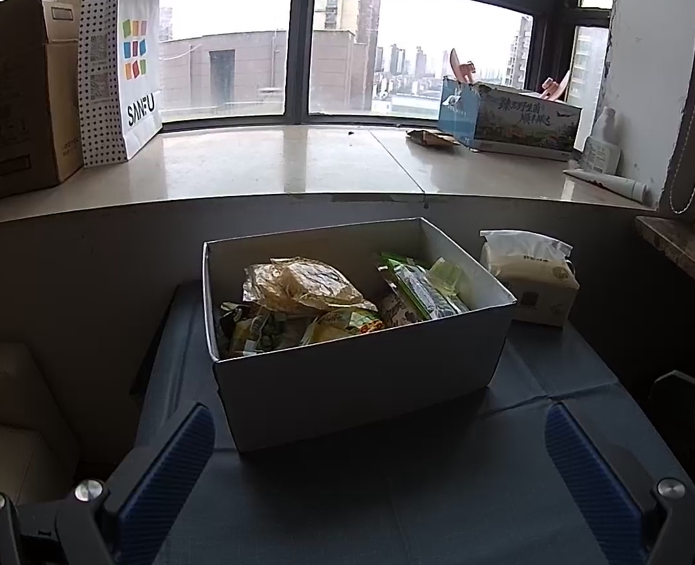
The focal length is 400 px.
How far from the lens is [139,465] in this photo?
0.257 feet

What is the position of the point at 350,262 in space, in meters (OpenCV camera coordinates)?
(0.003, -0.026, 0.525)

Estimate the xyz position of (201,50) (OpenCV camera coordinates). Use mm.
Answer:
(-407, -623, 906)

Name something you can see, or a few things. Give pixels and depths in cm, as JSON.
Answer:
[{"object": "dark blue cloth-covered counter", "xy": [391, 554], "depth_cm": 27.2}]

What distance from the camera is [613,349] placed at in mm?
863

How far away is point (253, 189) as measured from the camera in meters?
0.574

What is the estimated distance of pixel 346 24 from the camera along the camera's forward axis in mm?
923

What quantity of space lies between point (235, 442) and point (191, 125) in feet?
2.985

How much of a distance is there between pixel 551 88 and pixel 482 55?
266 mm

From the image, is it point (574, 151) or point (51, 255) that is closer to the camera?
point (51, 255)

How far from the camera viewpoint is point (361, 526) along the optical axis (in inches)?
11.60

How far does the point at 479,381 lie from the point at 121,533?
0.416m

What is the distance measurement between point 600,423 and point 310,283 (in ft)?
1.194

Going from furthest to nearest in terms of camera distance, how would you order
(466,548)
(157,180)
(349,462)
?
(157,180) → (349,462) → (466,548)

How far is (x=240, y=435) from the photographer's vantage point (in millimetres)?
339

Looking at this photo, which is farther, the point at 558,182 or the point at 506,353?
the point at 558,182

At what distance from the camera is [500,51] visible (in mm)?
1002

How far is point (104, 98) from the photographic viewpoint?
0.647 meters
